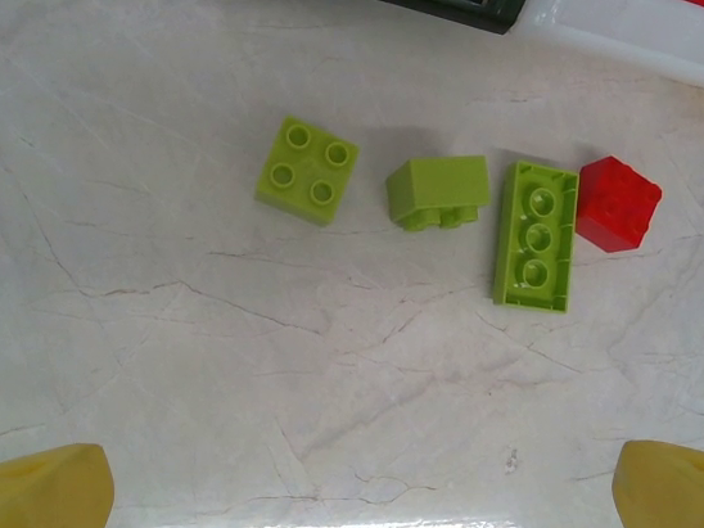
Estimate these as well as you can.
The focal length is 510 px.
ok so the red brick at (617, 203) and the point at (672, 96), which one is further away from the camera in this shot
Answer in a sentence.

Between the red brick at (617, 203) and the point at (672, 96), the more distant from the lens is the point at (672, 96).

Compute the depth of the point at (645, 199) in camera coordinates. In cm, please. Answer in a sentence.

The range from the camera to the point at (645, 199) is 22.5 centimetres.

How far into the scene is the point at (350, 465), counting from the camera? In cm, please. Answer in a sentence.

Measured from the camera, the point at (350, 465) is 20.7 centimetres away.

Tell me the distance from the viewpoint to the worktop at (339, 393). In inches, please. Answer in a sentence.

The depth of the worktop at (339, 393) is 8.2 inches.

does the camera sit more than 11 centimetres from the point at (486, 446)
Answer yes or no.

yes

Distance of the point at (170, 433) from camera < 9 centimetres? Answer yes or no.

no

